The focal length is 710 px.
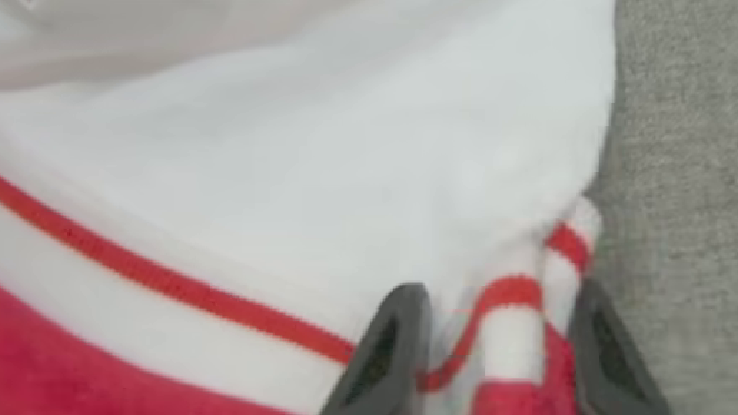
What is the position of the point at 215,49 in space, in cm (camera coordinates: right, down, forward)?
(-2.9, -3.1, 14.5)

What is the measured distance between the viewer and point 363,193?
0.115 meters

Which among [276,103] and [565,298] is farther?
[276,103]

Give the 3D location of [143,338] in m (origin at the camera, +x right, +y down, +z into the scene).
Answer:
(-0.032, 0.019, 0.108)

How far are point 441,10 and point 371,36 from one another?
0.014 meters

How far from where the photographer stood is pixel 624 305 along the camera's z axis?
9.5cm

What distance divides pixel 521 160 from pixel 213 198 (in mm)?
51

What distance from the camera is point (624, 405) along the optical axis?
7.2 centimetres

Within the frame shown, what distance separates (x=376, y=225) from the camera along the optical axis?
4.32 inches

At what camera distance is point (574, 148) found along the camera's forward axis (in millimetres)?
108

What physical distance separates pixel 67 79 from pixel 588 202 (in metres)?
0.104

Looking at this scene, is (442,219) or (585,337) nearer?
(585,337)

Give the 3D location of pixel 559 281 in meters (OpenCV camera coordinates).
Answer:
(0.025, 0.010, 0.091)

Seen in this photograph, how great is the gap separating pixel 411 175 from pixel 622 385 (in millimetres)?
51

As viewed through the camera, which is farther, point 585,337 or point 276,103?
point 276,103

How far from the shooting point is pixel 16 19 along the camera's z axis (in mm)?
147

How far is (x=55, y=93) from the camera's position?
0.146 meters

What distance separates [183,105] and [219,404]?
0.201 ft

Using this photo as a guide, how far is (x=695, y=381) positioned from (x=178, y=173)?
0.089 meters

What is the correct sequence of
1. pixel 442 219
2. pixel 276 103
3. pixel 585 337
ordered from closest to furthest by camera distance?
pixel 585 337 → pixel 442 219 → pixel 276 103

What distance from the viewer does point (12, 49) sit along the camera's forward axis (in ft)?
0.480

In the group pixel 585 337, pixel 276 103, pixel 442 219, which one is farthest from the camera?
pixel 276 103

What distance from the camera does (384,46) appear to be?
5.31 inches
